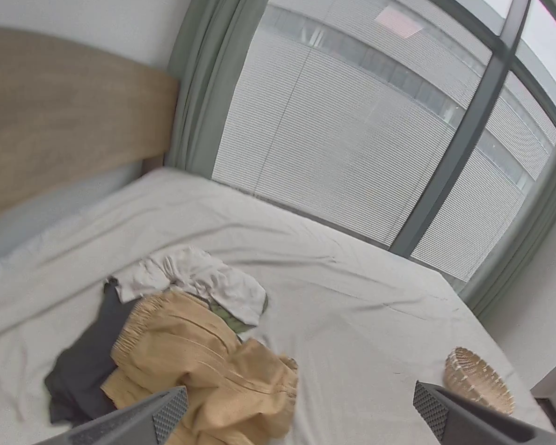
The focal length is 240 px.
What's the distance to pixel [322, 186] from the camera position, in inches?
The depth of pixel [322, 186] is 57.7 in.
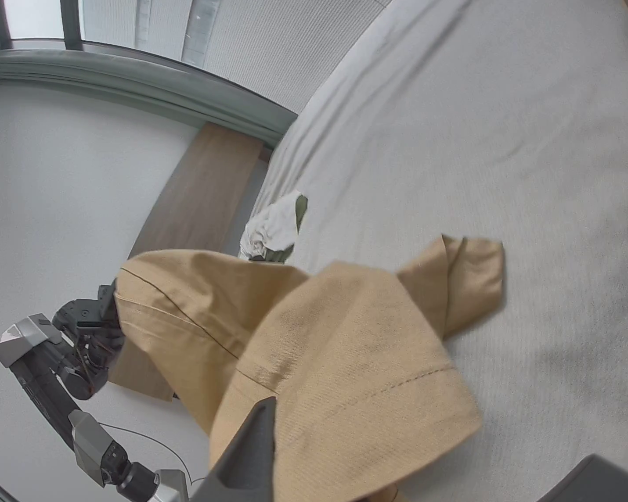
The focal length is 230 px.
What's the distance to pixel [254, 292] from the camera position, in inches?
The depth of pixel [254, 292] is 6.9 in.
